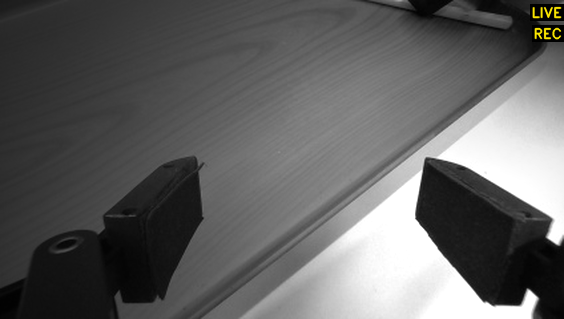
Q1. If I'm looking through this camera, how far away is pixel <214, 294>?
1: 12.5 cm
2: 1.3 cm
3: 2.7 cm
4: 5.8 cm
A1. 1: 12.5 cm

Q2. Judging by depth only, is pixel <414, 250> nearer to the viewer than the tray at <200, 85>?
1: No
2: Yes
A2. 2: Yes

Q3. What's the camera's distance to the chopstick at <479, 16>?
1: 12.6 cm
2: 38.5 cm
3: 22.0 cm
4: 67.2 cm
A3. 3: 22.0 cm

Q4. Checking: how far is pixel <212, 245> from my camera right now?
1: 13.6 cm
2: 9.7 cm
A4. 1: 13.6 cm

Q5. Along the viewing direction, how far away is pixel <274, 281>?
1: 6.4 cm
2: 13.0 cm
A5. 2: 13.0 cm

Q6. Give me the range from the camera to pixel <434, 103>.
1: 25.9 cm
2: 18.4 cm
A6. 2: 18.4 cm

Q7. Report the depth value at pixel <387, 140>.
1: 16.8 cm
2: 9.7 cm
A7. 1: 16.8 cm

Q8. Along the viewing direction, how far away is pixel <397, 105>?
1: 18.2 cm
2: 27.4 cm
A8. 1: 18.2 cm

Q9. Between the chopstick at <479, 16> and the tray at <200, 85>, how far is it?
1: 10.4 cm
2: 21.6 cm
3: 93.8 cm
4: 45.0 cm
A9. 2: 21.6 cm

